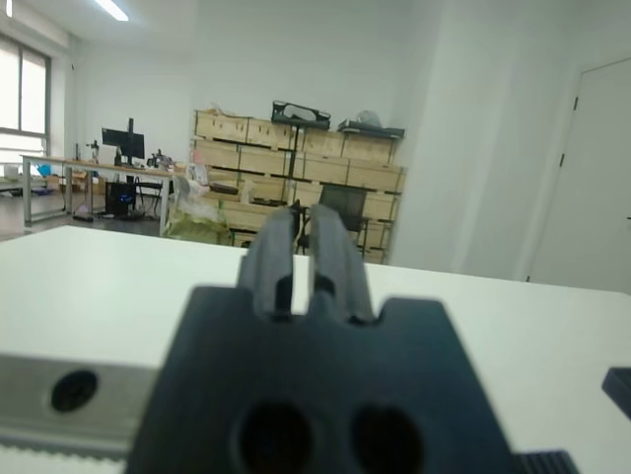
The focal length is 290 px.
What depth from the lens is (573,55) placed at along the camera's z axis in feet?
6.760

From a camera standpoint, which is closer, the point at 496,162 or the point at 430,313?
the point at 430,313

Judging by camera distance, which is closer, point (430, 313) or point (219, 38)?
point (430, 313)

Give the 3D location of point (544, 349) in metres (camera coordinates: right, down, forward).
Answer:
(0.331, 0.150, 0.389)

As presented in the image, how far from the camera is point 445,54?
215.7 centimetres

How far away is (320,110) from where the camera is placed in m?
2.855

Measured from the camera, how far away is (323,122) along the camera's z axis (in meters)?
2.525

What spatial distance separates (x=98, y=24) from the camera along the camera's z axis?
379.9 centimetres

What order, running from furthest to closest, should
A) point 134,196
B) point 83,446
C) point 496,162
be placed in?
point 134,196
point 496,162
point 83,446

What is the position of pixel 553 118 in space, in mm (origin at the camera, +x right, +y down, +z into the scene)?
(1926, -910, 2173)

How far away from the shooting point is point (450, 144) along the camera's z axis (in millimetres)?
2295

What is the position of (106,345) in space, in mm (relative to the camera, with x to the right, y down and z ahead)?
(-186, 102, 278)

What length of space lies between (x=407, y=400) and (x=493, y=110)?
9.171ft

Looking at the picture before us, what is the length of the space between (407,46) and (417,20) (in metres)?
0.206

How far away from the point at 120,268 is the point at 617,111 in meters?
2.765

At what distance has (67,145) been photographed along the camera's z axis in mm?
4382

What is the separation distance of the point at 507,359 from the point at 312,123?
8.082ft

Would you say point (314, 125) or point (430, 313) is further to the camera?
point (314, 125)

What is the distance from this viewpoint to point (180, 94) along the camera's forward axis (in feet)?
14.033

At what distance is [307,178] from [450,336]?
2669 millimetres

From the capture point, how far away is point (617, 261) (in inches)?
66.02

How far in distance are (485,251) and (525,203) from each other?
18.42 inches

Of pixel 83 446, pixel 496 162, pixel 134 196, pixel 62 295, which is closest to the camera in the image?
pixel 83 446
